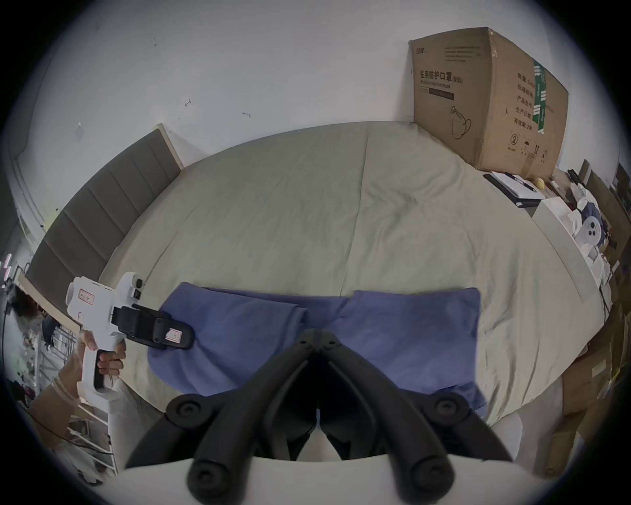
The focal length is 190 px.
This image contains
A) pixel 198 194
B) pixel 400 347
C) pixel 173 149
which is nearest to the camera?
pixel 400 347

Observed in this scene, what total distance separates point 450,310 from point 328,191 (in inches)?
13.58

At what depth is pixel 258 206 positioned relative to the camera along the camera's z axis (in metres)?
0.433

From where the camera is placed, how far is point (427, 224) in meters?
0.308

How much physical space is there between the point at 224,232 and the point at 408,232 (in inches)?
15.04

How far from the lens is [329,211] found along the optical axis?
1.216 feet

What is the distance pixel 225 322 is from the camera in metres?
0.233

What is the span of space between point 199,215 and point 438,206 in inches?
24.30

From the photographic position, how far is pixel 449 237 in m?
0.280

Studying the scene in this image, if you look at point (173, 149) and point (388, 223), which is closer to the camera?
point (388, 223)

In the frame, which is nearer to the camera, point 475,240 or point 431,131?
point 475,240

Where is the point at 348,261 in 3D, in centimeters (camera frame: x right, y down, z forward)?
(5.2, 1.4, 28.7)

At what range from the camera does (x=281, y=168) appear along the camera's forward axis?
0.551 meters

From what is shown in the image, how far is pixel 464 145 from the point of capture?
0.451 m

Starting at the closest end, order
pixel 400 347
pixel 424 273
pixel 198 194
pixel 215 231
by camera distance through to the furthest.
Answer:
pixel 400 347, pixel 424 273, pixel 215 231, pixel 198 194

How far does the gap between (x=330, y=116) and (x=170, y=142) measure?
1068 millimetres

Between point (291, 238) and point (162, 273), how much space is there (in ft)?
1.091

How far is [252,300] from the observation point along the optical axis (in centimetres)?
25.6

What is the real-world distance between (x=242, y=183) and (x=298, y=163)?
19.0cm

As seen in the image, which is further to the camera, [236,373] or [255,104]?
[255,104]

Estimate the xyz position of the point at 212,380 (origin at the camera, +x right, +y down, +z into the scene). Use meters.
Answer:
(-0.129, 0.160, 0.177)

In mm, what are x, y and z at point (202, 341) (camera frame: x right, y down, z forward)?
(-162, 127, 218)

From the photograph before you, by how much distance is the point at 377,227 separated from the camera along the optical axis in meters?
0.321
